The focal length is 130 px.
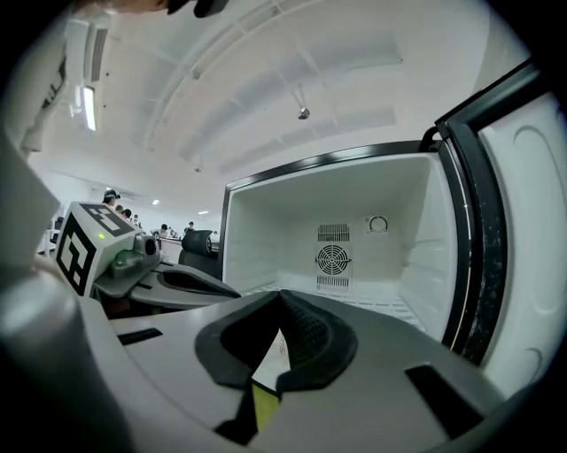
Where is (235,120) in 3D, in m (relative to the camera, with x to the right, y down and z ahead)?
(-0.983, -2.192, 2.336)

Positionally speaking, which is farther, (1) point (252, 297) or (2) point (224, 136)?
(2) point (224, 136)

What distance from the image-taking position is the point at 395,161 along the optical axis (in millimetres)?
135

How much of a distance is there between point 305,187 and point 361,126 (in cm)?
320.3

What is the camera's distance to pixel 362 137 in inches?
90.56

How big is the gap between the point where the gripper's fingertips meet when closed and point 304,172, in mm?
169

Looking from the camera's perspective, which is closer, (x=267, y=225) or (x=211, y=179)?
(x=267, y=225)

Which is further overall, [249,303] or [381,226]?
[381,226]

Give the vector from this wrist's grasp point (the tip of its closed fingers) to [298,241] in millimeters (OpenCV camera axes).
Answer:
(58, 1, 306)

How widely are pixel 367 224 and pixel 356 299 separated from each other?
201mm

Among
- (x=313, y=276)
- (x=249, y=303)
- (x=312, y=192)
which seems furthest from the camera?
(x=313, y=276)

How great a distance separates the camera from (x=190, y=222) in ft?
12.517

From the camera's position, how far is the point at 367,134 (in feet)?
7.403

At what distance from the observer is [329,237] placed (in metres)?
0.365

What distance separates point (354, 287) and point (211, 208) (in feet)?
15.086

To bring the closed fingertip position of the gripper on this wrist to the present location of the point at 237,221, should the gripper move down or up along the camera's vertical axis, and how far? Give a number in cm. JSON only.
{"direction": "up", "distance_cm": 5.8}

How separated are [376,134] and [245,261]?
3.366 m

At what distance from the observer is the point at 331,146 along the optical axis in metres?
2.676

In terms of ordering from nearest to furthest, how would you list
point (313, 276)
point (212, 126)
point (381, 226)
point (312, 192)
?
point (312, 192)
point (381, 226)
point (313, 276)
point (212, 126)

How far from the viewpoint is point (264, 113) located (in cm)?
220.4

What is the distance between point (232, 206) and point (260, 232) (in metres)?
0.111

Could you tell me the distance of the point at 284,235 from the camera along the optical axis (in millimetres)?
441

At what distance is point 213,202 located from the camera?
411.0 centimetres

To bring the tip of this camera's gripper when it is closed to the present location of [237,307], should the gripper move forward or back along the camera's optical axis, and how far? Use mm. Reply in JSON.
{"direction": "back", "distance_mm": 33}

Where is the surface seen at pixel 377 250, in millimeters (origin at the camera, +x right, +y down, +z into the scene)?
(242, 68, 291)

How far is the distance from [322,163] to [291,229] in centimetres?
27.3

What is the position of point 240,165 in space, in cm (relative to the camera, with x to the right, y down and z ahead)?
(-126.4, -179.0, 382.7)
